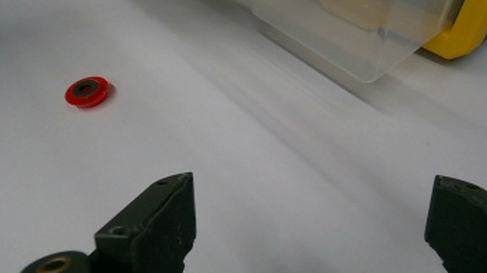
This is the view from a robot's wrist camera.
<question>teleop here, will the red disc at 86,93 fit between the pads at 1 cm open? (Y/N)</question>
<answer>N</answer>
